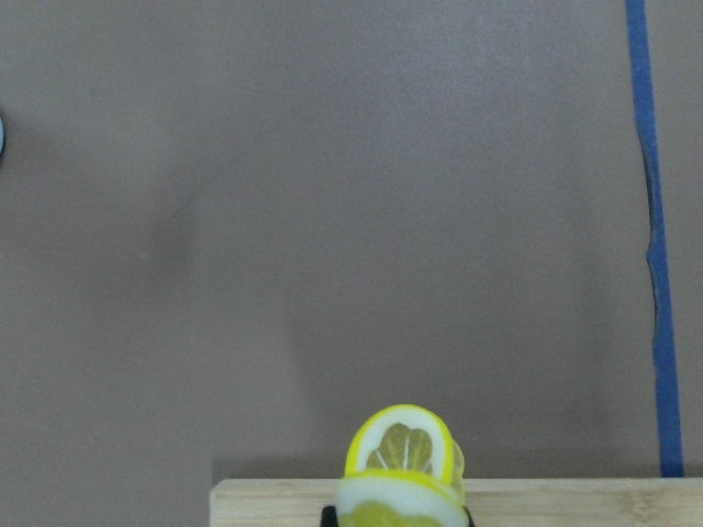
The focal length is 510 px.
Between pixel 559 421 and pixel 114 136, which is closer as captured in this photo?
pixel 559 421

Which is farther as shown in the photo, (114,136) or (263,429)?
(114,136)

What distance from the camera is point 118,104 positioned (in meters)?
0.28

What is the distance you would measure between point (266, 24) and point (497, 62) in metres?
0.13

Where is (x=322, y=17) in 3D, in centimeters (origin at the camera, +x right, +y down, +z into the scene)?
(-1.7, -13.4, 27.8)

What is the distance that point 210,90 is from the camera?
0.907ft

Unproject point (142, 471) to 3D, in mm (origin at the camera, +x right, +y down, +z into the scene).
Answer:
(-104, 103, 249)

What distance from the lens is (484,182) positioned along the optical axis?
0.26 m

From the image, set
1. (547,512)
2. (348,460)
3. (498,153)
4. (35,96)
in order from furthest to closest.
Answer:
(35,96)
(498,153)
(547,512)
(348,460)

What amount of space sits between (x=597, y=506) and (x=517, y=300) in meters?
0.10

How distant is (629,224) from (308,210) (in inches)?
6.31

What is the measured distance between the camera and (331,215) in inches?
10.30

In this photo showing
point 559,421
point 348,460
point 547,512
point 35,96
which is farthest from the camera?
point 35,96

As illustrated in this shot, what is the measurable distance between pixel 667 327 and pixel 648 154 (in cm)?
8.6

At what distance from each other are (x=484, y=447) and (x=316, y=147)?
0.17m

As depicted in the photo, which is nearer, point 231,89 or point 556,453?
point 556,453

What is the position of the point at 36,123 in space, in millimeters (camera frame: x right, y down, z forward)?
(-175, -77, 281)

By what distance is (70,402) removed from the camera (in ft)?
0.84

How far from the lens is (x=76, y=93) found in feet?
0.92

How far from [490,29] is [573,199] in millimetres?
101

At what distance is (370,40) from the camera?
0.27 metres

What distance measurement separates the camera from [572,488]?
0.721 ft

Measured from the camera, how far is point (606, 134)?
257mm
